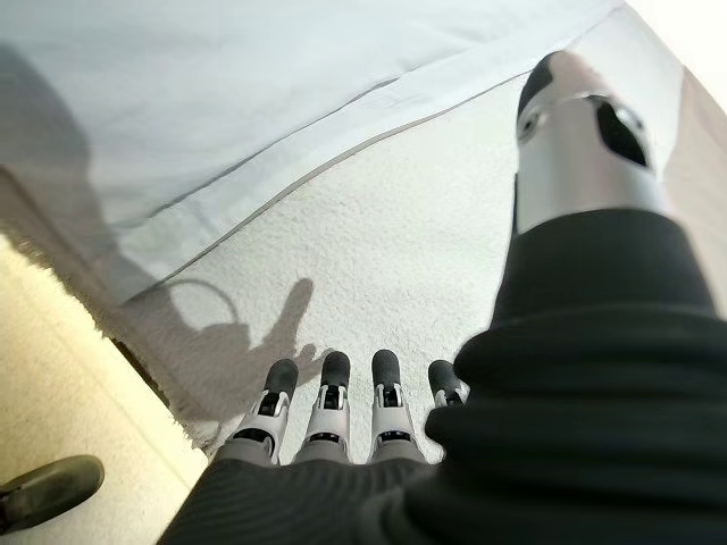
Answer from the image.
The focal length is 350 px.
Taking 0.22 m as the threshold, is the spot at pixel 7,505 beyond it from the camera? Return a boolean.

True

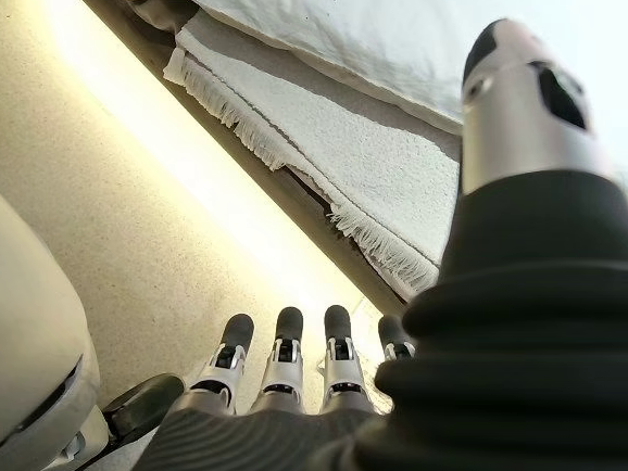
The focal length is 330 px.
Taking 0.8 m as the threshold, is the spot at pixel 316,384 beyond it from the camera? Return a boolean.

False

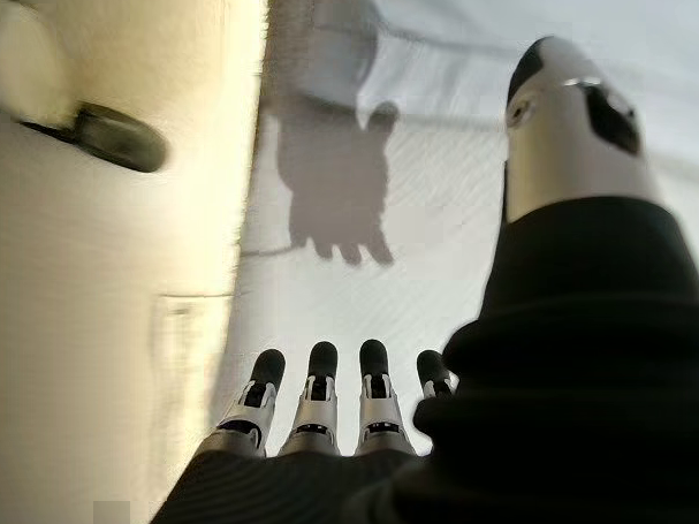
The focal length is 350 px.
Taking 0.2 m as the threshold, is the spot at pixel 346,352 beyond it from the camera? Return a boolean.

True

